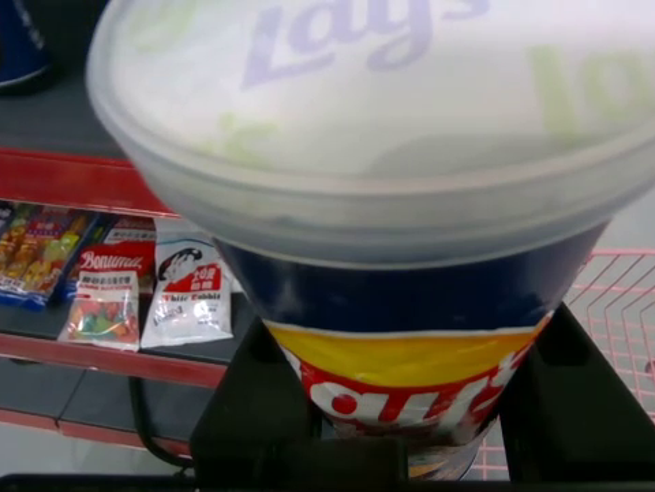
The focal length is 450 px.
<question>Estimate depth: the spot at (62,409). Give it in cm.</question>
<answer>109.2cm, roughly.</answer>
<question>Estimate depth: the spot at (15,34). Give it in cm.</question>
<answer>34.9cm, roughly.</answer>
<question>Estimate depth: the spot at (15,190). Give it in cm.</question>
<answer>34.4cm, roughly.</answer>
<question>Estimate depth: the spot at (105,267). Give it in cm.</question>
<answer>74.1cm, roughly.</answer>
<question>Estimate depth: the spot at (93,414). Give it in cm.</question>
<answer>107.7cm, roughly.</answer>
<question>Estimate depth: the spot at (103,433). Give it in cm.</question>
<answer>107.1cm, roughly.</answer>
